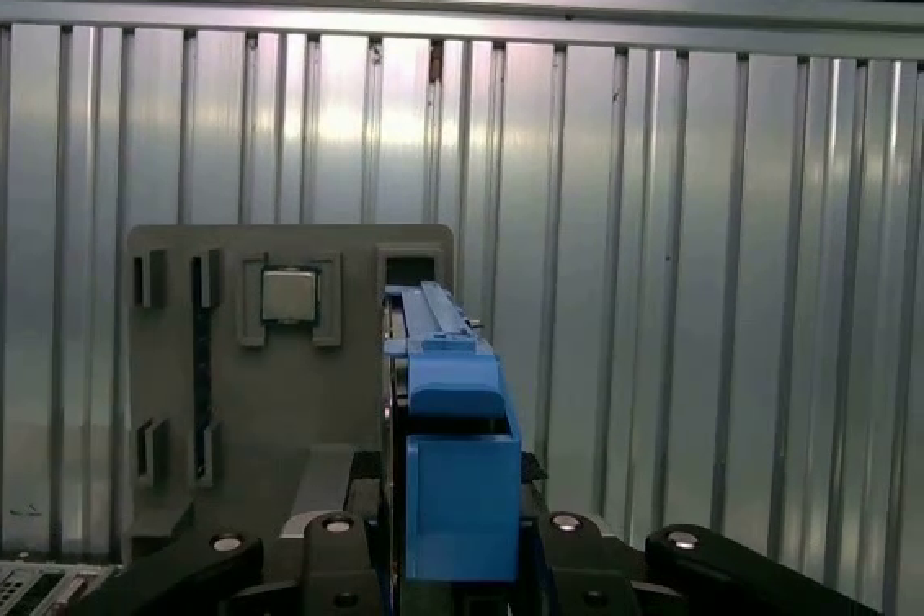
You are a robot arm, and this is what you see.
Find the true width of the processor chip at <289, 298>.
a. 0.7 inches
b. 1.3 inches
b. 1.3 inches
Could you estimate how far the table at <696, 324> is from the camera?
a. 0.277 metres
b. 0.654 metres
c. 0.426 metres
c. 0.426 metres
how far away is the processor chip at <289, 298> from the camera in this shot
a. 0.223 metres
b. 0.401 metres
b. 0.401 metres
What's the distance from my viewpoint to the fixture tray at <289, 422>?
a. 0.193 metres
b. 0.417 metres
b. 0.417 metres
